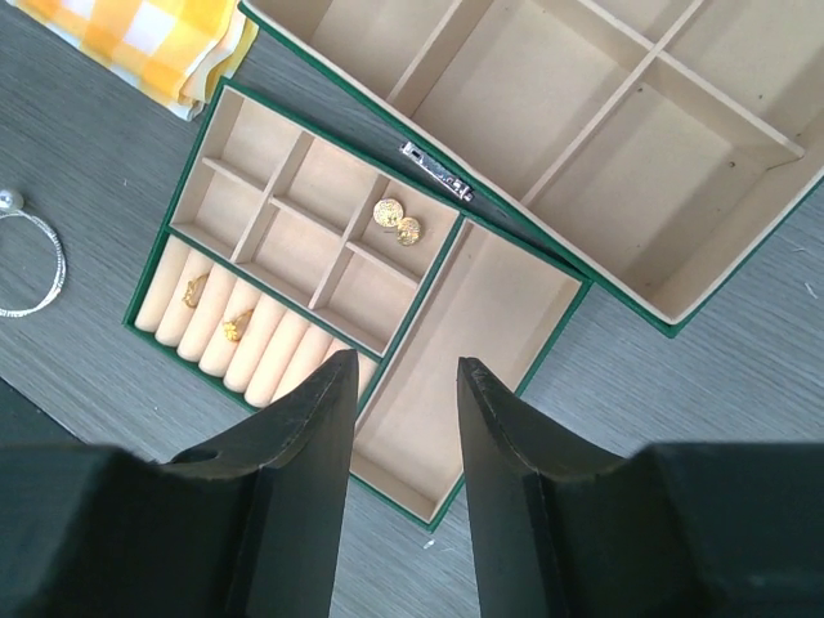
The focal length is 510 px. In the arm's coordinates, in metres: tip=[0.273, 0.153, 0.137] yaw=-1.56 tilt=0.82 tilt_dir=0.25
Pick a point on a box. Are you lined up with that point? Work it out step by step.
Box: pixel (515, 90)
Going straight down, the gripper lands at: (463, 324)
Offset right in the image ≈ 0.024 m
Offset up in the image ≈ 0.116 m
Image right, in the arm's axes = (cos(yaw), sin(yaw)) = (cos(-1.56), sin(-1.56)) = (0.011, -1.000)
Image up, in the arm's axes = (-sin(yaw), cos(yaw)) = (1.000, 0.011)
Move = offset right * image right + offset up * image up = 0.024 * (0.011, -1.000) + 0.116 * (1.000, 0.011) = (0.116, -0.023) m
Goal = tip + move = (0.273, 0.153) + (0.116, -0.023) = (0.389, 0.130) m
Length of the move = sqrt(0.116^2 + (-0.023)^2) = 0.118 m
Lined up (within 0.02 m)? 0.118 >= 0.02, so no
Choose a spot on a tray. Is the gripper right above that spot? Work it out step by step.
Tray: pixel (477, 335)
Going straight down, the gripper lands at: (463, 324)
Offset right in the image ≈ 0.007 m
Offset up in the image ≈ -0.005 m
Image right, in the arm's axes = (cos(yaw), sin(yaw)) = (cos(-1.56), sin(-1.56)) = (0.011, -1.000)
Image up, in the arm's axes = (-sin(yaw), cos(yaw)) = (1.000, 0.011)
Move = offset right * image right + offset up * image up = 0.007 * (0.011, -1.000) + (-0.005) * (1.000, 0.011) = (-0.005, -0.007) m
Goal = tip + move = (0.273, 0.153) + (-0.005, -0.007) = (0.268, 0.146) m
Length of the move = sqrt((-0.005)^2 + (-0.007)^2) = 0.009 m
Lined up (within 0.02 m)? 0.009 < 0.02, so yes
